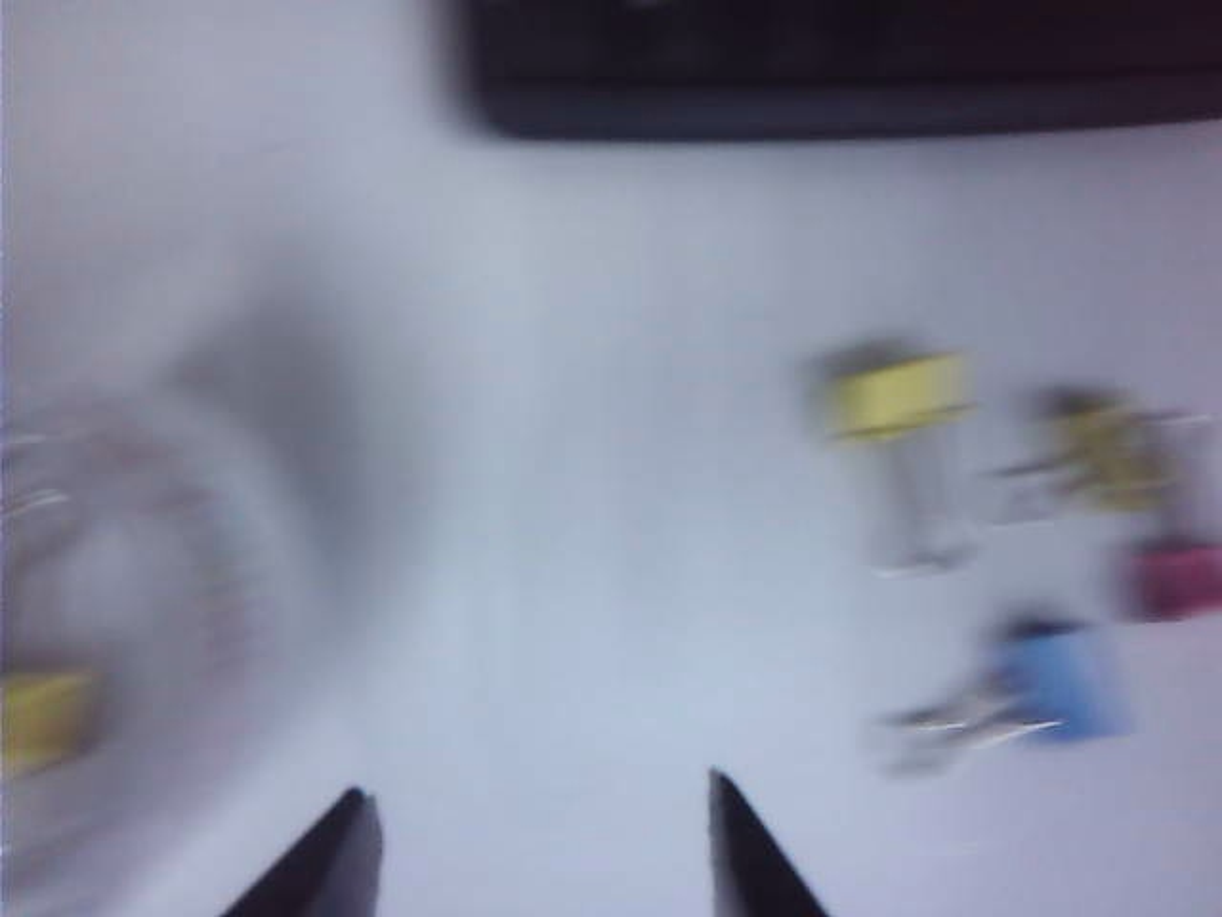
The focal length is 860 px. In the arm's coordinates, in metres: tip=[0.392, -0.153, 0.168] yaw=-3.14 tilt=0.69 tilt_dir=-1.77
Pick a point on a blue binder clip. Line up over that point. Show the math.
Blue binder clip: at (1060, 681)
Where the gripper would land: (510, 710)
Offset right in the picture ~ 0.124 m
Offset up in the picture ~ 0.008 m
Picture right, in the arm's axes = (cos(yaw), sin(yaw)) = (cos(-3.14), sin(-3.14)) = (-1.000, -0.002)
Picture up, in the arm's axes = (-sin(yaw), cos(yaw)) = (0.002, -1.000)
Move = offset right * picture right + offset up * picture up = 0.124 * (-1.000, -0.002) + 0.008 * (0.002, -1.000) = (-0.124, -0.008) m
Goal = tip + move = (0.392, -0.153) + (-0.124, -0.008) = (0.268, -0.161) m
Distance to move = sqrt((-0.124)**2 + (-0.008)**2) = 0.124 m
Lined up to begin with (within 0.02 m)? 0.124 >= 0.02, so no
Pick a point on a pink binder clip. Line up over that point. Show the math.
Pink binder clip: at (1179, 579)
Where the gripper would land: (510, 710)
Offset right in the picture ~ 0.158 m
Offset up in the picture ~ 0.032 m
Picture right, in the arm's axes = (cos(yaw), sin(yaw)) = (cos(-3.14), sin(-3.14)) = (-1.000, -0.002)
Picture up, in the arm's axes = (-sin(yaw), cos(yaw)) = (0.002, -1.000)
Move = offset right * picture right + offset up * picture up = 0.158 * (-1.000, -0.002) + 0.032 * (0.002, -1.000) = (-0.158, -0.032) m
Goal = tip + move = (0.392, -0.153) + (-0.158, -0.032) = (0.234, -0.185) m
Distance to move = sqrt((-0.158)**2 + (-0.032)**2) = 0.161 m
Lined up to begin with (within 0.02 m)? 0.161 >= 0.02, so no
